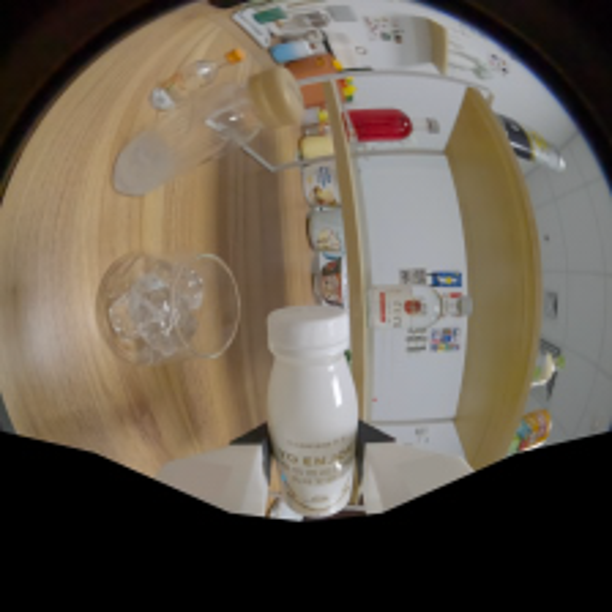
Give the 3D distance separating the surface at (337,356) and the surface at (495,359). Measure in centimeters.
24.5cm
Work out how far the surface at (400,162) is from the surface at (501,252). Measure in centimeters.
197.1cm
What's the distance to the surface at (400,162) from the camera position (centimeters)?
165.0cm
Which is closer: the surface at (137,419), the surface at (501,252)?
the surface at (137,419)
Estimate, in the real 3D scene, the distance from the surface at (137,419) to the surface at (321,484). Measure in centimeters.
14.8cm
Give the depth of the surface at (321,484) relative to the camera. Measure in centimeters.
9.8cm
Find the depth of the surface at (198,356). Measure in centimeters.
12.4cm
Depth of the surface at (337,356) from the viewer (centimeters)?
9.7cm
